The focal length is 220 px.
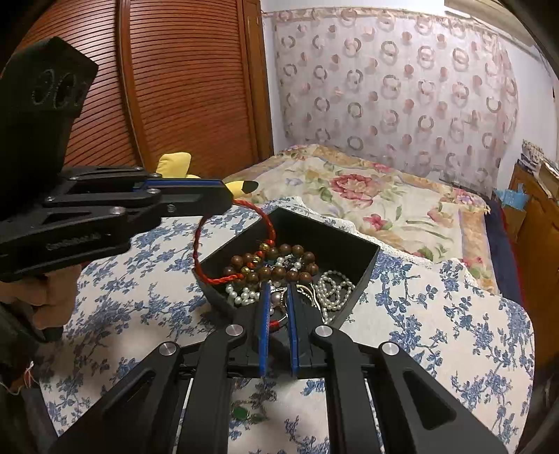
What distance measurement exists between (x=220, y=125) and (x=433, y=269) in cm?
111.3

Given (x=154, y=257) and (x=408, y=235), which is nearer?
(x=154, y=257)

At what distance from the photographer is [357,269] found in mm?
211

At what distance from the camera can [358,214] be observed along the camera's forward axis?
31.02 inches

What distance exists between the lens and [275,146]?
2.225m

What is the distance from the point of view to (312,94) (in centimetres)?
170.9

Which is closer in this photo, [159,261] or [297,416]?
[297,416]

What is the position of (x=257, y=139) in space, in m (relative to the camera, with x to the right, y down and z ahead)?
(-0.137, -0.621, 1.283)

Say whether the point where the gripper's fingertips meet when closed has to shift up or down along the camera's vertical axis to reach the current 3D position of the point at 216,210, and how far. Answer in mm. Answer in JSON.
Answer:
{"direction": "up", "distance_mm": 51}

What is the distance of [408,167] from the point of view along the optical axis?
1618 mm

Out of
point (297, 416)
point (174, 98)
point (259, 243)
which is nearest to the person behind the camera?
point (297, 416)

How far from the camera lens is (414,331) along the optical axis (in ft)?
0.548

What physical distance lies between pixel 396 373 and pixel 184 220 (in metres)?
0.376

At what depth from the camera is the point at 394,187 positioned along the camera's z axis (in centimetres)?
96.1

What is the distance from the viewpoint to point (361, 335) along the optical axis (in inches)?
6.94

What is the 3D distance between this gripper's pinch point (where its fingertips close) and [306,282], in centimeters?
8.7

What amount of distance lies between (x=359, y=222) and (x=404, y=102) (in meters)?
1.412

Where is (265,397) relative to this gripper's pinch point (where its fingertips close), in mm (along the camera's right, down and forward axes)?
(-12, 97, 12)

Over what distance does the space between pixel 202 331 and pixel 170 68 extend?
994 millimetres

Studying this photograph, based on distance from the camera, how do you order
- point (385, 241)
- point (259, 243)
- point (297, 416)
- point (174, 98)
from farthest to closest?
point (174, 98) → point (385, 241) → point (259, 243) → point (297, 416)

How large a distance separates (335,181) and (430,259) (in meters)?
0.621

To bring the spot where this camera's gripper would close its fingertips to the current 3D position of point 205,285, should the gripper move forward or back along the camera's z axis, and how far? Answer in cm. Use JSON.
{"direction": "forward", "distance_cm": 4.5}

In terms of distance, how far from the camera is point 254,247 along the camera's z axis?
9.58 inches

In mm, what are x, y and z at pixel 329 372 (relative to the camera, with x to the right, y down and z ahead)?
(18, 47, 62)

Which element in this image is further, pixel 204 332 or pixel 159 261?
pixel 159 261

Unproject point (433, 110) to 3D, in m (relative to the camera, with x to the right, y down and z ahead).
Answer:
(1.266, -1.022, 1.192)

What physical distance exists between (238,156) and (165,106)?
556 millimetres
